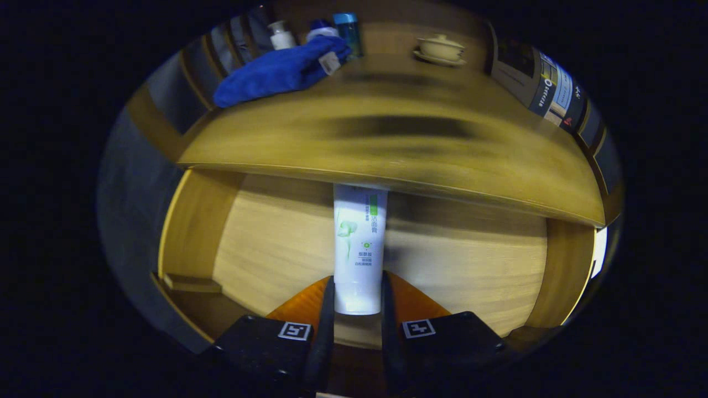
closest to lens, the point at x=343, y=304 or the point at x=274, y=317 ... point at x=274, y=317
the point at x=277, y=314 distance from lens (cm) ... 7.9
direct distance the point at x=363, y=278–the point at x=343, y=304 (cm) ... 2.8
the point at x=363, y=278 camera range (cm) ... 12.3
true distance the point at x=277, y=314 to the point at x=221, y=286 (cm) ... 21.2
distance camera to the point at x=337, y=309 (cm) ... 11.5
